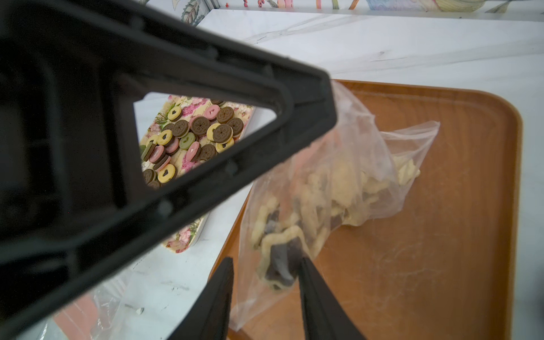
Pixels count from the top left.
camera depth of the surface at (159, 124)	14.6 in
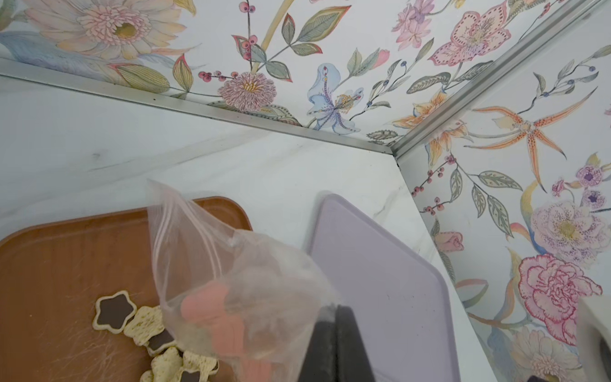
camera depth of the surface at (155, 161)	14.7 in
